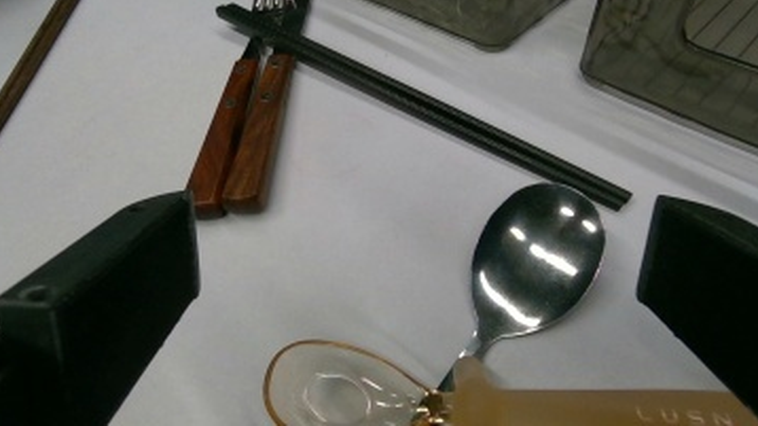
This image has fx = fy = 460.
Is less or more of the matching wooden handle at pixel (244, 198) found on the photo's right half than on its left half?
less

Someone directly behind the camera, looking where it looks, wants to face the matching wooden handle. Should they turn left or right?
left

